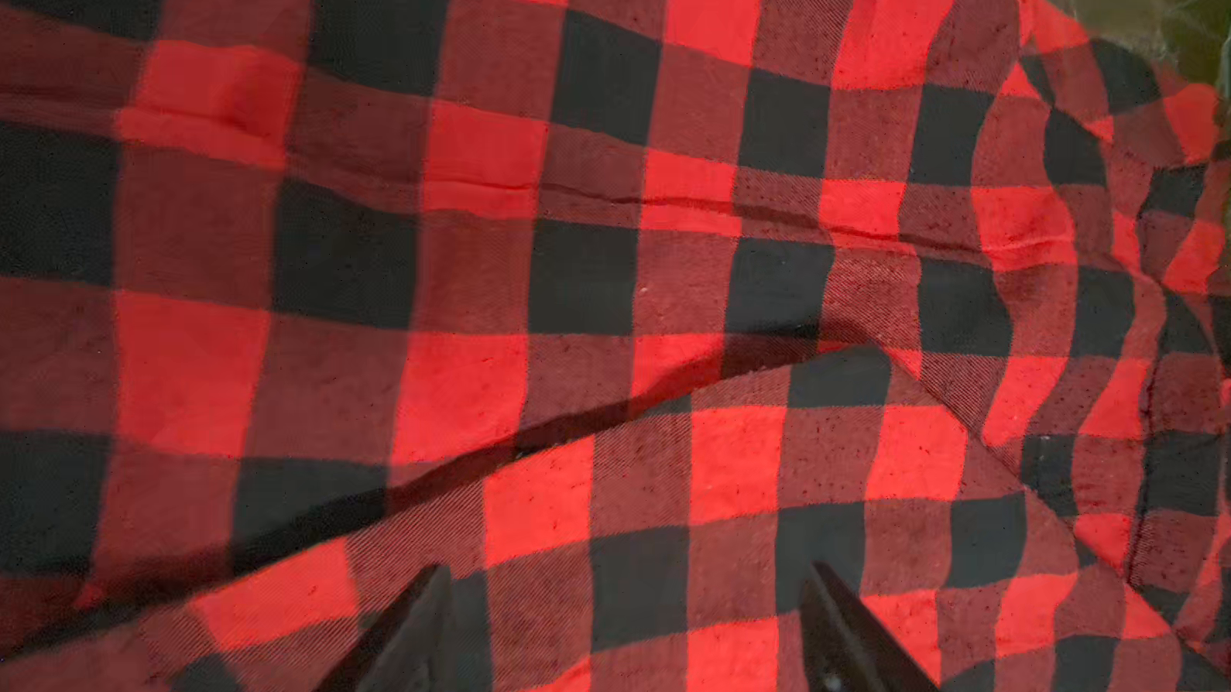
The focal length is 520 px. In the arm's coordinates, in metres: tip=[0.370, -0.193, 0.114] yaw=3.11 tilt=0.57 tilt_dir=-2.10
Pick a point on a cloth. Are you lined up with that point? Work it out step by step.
Cloth: at (622, 259)
Where the gripper would land: (545, 463)
Gap right in the picture ≈ 0.029 m
Gap up in the picture ≈ 0.067 m
Picture right, in the arm's axes = (cos(yaw), sin(yaw)) = (cos(3.11), sin(3.11)) = (-1.000, 0.032)
Picture up, in the arm's axes = (-sin(yaw), cos(yaw)) = (-0.032, -1.000)
Move = gap right × picture right + gap up × picture up = 0.029 × (-1.000, 0.032) + 0.067 × (-0.032, -1.000) = (-0.031, -0.066) m
New position = tip + move = (0.370, -0.193) + (-0.031, -0.066) = (0.339, -0.259) m
Length of the move = √((-0.031)² + (-0.066)²) = 0.073 m
Lined up (within 0.02 m)? 0.073 ≥ 0.02, so no
